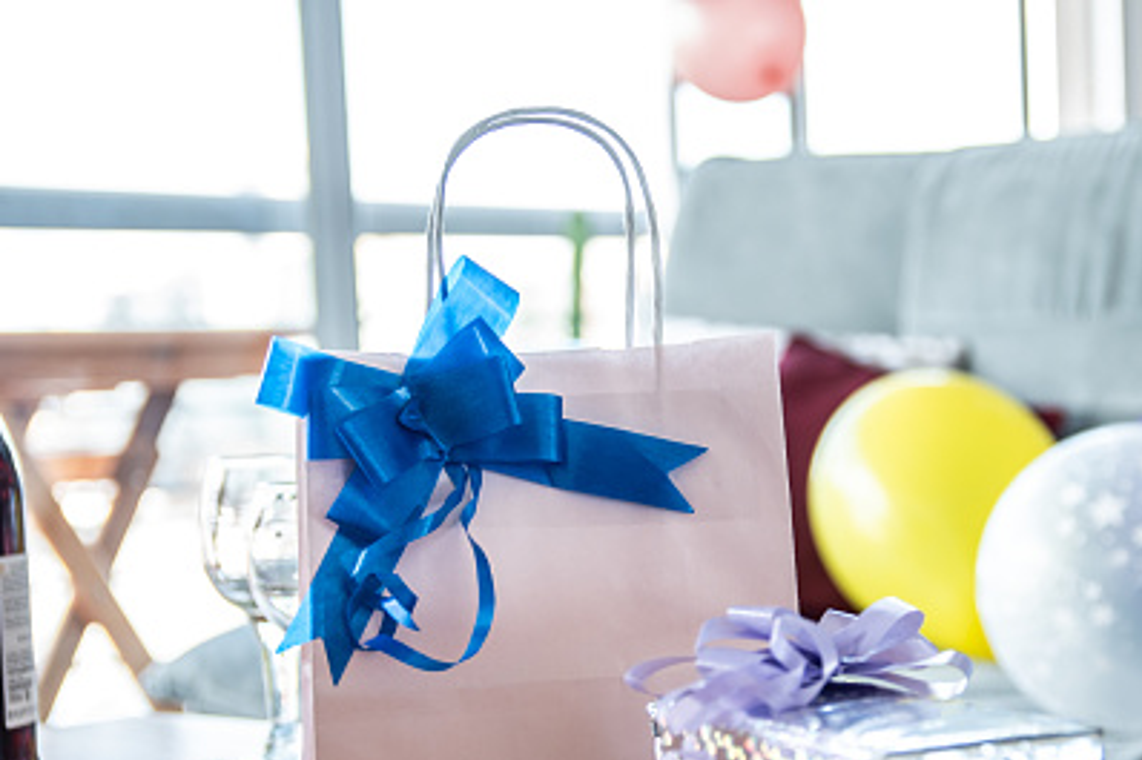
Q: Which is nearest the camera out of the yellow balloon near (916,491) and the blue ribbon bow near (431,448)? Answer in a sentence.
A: Between the yellow balloon near (916,491) and the blue ribbon bow near (431,448), the one that comes first in depth is the blue ribbon bow.
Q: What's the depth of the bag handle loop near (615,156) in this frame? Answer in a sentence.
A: The depth of the bag handle loop near (615,156) is 1.23m.
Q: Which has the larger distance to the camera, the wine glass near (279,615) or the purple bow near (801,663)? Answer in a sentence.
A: Measured from the camera, the farther of the wine glass near (279,615) and the purple bow near (801,663) is the wine glass.
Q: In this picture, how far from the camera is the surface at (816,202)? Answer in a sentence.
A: The camera's distance to the surface at (816,202) comes out to 2.73m.
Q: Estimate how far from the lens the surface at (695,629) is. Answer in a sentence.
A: In this image, the depth of the surface at (695,629) is roughly 1.16m.
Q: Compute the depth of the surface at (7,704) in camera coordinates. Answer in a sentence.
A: From where the picture was taken, the surface at (7,704) is about 1.36m away.
